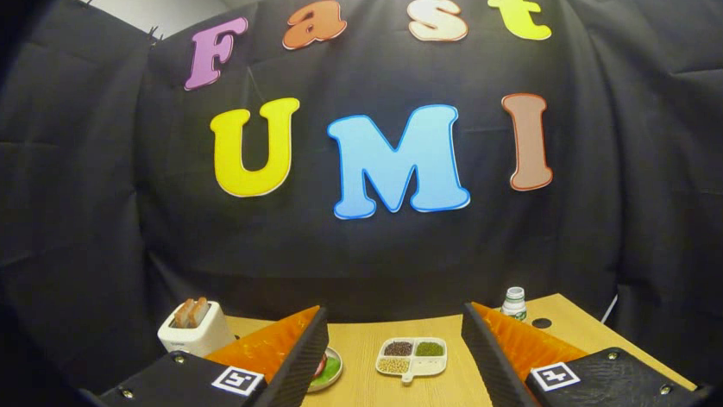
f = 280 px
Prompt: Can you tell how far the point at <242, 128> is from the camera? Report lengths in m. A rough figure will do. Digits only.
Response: 0.78

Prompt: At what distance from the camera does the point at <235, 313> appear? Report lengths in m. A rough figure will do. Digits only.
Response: 0.87

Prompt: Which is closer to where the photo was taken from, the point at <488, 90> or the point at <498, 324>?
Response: point at <498, 324>

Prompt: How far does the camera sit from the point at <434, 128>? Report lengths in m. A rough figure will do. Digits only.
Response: 0.71

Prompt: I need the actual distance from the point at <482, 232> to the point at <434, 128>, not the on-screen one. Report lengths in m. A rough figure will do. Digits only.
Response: 0.35

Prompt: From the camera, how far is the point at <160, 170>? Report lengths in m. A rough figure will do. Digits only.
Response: 0.84

